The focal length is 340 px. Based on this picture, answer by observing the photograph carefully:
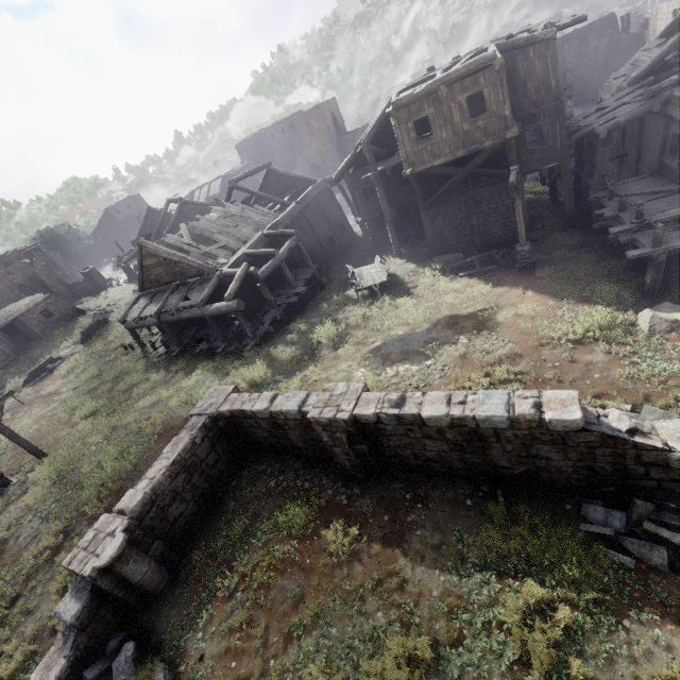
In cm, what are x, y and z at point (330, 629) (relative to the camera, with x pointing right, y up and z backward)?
(-18, -586, -688)

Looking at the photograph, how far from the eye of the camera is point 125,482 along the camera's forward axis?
41.2 feet

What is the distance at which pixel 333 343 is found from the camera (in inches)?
641

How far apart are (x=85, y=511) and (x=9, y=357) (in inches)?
995

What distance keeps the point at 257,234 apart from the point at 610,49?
45592 mm

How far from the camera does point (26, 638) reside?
8.74 m

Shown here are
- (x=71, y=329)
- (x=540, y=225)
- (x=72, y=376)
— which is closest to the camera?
(x=540, y=225)

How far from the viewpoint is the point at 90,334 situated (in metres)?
29.0

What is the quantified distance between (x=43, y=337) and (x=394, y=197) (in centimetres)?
3235

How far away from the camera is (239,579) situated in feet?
27.6

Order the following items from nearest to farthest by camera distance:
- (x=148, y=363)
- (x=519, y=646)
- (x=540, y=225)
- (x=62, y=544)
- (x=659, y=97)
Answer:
(x=519, y=646)
(x=62, y=544)
(x=659, y=97)
(x=540, y=225)
(x=148, y=363)

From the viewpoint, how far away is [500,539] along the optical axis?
23.7 ft

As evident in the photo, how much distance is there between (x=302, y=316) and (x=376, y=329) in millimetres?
5231

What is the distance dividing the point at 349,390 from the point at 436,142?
525 inches

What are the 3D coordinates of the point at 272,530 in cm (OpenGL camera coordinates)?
(-183, -518, -923)

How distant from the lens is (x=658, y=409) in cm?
833

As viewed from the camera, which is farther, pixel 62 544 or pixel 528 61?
pixel 528 61

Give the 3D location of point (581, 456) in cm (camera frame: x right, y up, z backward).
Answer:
(484, -233, -680)

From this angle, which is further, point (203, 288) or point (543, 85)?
point (203, 288)

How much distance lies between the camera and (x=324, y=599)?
729cm

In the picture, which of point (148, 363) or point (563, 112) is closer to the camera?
point (563, 112)

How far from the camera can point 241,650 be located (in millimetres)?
7105

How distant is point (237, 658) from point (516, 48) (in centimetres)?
2326
